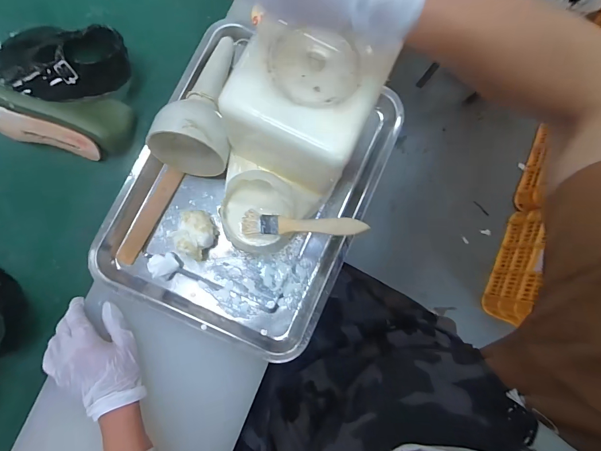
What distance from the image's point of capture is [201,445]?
0.388 metres

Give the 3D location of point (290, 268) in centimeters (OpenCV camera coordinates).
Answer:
(-1.3, 5.7, 42.7)

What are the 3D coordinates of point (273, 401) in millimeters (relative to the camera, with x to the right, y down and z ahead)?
(-43, 279, 512)

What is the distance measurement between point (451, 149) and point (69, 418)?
1.301m

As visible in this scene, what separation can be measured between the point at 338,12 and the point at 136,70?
407 millimetres

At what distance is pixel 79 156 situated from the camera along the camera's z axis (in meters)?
0.473

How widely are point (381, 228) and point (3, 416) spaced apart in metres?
1.133

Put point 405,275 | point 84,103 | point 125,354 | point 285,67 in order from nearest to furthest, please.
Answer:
1. point 285,67
2. point 125,354
3. point 84,103
4. point 405,275

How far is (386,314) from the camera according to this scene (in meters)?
0.543

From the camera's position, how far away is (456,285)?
1214mm

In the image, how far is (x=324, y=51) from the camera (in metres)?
0.295

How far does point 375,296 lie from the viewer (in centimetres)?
57.5

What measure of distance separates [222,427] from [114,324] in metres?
0.180

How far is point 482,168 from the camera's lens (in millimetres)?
1146

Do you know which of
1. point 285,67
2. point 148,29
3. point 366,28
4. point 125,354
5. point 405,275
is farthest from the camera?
point 405,275

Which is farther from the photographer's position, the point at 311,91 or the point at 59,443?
the point at 59,443

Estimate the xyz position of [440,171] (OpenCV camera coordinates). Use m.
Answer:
(0.544, -0.208, 1.256)

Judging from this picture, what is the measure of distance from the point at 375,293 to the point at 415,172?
82.7 cm

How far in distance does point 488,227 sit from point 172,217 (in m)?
1.153

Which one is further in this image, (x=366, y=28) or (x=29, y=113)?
(x=29, y=113)

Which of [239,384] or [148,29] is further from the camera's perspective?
[148,29]

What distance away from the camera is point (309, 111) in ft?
0.947

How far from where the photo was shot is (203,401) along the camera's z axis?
396 millimetres
